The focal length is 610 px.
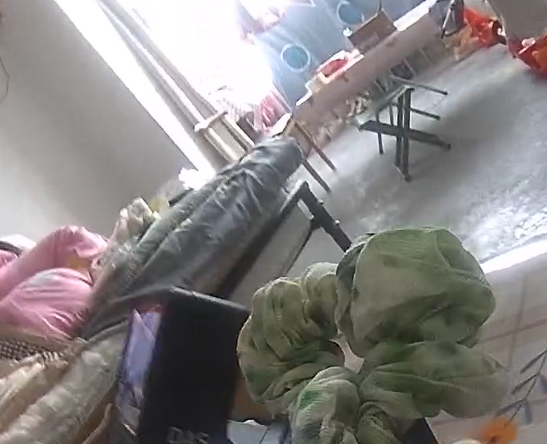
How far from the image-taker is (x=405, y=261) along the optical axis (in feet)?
0.43

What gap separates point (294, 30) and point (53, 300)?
3226 mm

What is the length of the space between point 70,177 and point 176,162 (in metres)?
0.65

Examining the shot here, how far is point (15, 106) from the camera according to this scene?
3.41 metres

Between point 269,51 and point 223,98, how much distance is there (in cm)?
69.2

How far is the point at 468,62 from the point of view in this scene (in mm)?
3178

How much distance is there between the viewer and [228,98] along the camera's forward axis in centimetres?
382.1

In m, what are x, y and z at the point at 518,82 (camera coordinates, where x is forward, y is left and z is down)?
(2.328, -0.978, -0.587)

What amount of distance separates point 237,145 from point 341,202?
1039mm

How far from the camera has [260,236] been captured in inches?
58.44

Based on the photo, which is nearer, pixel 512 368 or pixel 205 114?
pixel 512 368

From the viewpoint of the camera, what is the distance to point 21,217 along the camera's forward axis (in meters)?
3.17

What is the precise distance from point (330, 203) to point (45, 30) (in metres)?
1.98

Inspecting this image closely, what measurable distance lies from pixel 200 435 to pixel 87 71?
3480 millimetres

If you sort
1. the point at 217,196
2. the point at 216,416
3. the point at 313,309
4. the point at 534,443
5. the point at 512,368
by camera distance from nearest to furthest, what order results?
the point at 313,309 < the point at 216,416 < the point at 534,443 < the point at 512,368 < the point at 217,196

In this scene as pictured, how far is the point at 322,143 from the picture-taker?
359.0cm

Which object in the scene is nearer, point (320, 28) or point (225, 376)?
point (225, 376)

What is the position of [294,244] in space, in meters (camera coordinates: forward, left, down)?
(1.614, -0.056, 0.059)

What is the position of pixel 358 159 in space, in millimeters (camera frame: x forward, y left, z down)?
(3085, -424, -316)

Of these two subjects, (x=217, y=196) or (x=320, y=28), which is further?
(x=320, y=28)

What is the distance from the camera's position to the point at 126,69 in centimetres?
338.5

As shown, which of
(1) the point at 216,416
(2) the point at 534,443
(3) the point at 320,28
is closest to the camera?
(1) the point at 216,416

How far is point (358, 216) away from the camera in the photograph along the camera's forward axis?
2390 millimetres
